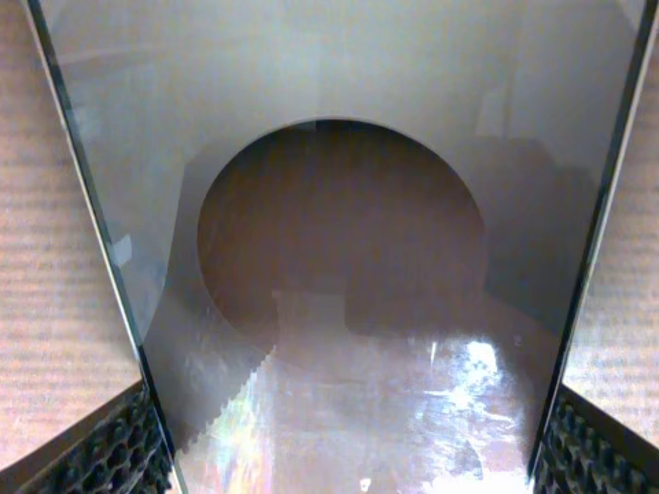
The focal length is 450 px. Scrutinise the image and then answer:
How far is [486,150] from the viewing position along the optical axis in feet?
0.213

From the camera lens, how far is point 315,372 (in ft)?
0.278

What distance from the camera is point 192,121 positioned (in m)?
0.067

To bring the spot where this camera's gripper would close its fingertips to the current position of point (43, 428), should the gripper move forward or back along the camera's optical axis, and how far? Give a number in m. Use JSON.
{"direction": "forward", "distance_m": 0.018}

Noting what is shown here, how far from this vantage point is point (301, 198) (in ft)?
0.233

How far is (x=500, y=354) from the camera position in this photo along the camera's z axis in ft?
0.261

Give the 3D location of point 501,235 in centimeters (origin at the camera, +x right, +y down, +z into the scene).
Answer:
(2.8, -0.2, 7.0)

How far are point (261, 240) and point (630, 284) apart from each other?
69 mm

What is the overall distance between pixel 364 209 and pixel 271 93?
2.2 centimetres

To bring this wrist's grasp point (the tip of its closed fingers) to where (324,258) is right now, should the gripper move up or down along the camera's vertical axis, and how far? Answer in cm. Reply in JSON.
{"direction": "up", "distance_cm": 3.2}

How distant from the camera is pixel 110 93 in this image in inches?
2.63

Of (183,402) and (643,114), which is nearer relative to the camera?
(643,114)

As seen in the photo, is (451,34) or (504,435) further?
(504,435)

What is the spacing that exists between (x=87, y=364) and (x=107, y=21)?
0.071 metres

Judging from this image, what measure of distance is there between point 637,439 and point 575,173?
4.2 centimetres

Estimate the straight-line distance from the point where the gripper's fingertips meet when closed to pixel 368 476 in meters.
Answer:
0.017

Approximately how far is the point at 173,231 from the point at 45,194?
0.026 metres

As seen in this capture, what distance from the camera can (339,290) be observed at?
0.077 m

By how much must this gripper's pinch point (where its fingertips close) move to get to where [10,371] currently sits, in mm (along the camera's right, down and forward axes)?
(-77, -6, 8)

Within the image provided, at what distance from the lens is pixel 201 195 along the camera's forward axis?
2.85 inches

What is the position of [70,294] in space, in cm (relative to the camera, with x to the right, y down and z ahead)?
(-5.1, 0.9, 9.2)

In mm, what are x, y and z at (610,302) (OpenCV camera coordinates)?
(55, 11, 82)

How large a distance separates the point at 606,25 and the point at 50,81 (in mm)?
82

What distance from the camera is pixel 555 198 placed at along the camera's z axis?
67 mm
